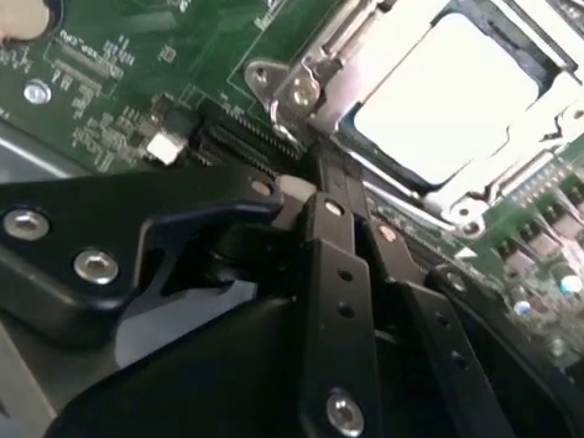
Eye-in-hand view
[request] Estimate the camera's range to the cpu located at (x=464, y=90).
[reply] ~14.3 cm.
[request] Width across the cpu located at (x=464, y=90), please.
[reply] ~4.4 cm.
